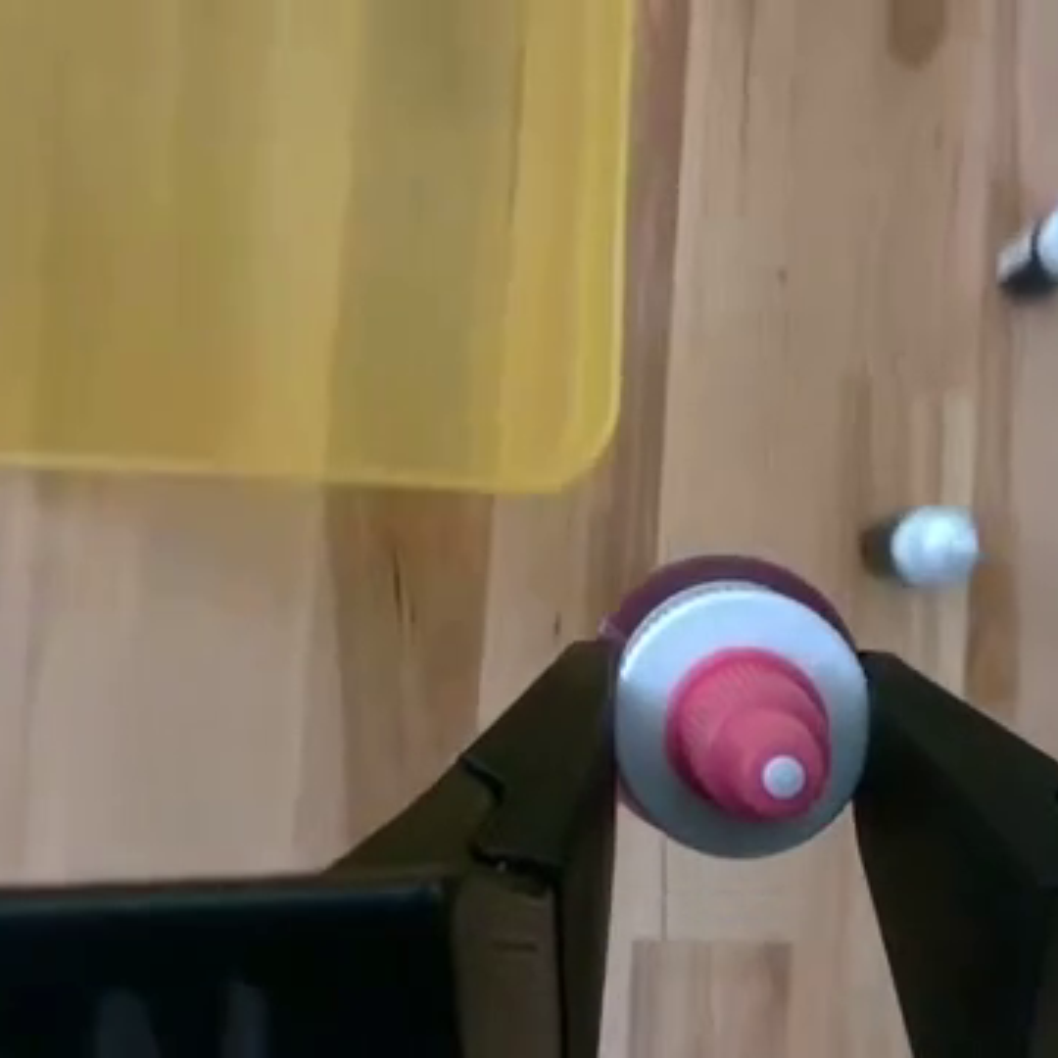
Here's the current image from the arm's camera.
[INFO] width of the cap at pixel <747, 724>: 1.5 centimeters
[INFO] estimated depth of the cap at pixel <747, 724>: 8.7 centimeters
